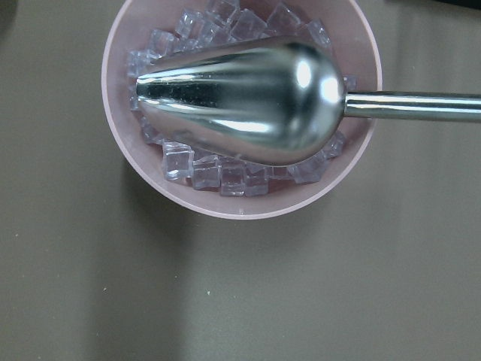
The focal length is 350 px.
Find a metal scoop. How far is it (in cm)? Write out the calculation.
Position in the image: (240, 98)
Edges: (298, 39), (317, 151)
Size in pixels = √((317 − 298)² + (151 − 39)²) = 114 px
Physical size ≈ 7.8 cm
Depth = focal length × physical size / size in pixels = 350 × 7.8 / 114 = 23.9 cm
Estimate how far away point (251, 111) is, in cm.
23.5
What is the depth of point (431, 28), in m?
0.357
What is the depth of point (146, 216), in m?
0.337
